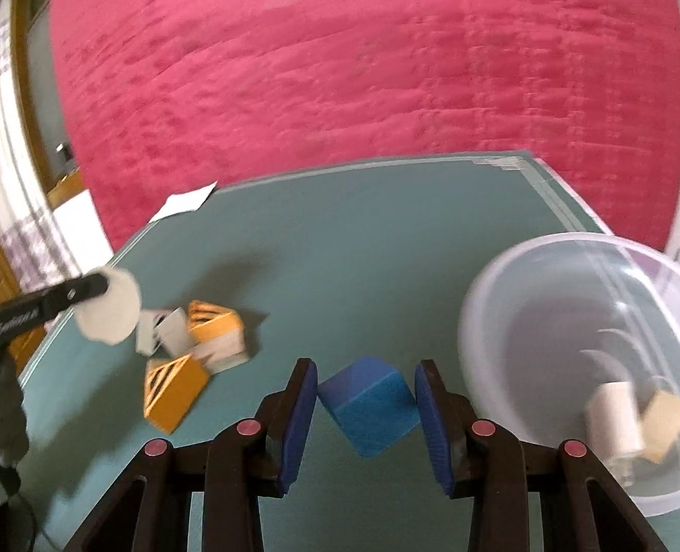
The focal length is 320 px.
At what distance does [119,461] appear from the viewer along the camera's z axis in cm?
17.2

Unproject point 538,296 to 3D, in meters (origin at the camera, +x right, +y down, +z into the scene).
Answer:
(0.154, 0.015, 0.212)

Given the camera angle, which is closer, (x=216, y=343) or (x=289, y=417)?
(x=289, y=417)

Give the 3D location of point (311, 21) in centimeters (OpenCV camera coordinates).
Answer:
(-6.4, -47.3, 45.0)

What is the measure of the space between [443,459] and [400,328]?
6.34 inches

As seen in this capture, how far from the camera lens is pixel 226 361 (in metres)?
0.227

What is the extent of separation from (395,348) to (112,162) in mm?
923

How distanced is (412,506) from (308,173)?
54.9cm

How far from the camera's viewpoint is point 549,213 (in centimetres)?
30.8

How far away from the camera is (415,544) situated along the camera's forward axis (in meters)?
0.110

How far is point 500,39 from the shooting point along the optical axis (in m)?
0.403

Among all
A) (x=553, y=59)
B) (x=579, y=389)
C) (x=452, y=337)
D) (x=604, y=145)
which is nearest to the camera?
(x=579, y=389)

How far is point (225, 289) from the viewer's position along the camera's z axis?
325 mm

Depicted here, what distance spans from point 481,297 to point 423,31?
51.7cm

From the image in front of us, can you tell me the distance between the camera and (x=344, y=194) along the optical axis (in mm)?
452

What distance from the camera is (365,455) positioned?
0.360 ft

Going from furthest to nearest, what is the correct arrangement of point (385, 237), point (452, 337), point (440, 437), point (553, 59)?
1. point (553, 59)
2. point (385, 237)
3. point (452, 337)
4. point (440, 437)

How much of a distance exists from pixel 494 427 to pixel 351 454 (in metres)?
0.113

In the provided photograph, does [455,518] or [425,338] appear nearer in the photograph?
[455,518]

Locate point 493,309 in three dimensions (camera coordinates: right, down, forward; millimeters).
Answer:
(99, 21, 188)

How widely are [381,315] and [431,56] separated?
0.496 meters

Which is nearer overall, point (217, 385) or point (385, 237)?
point (217, 385)

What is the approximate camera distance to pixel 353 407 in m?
0.105
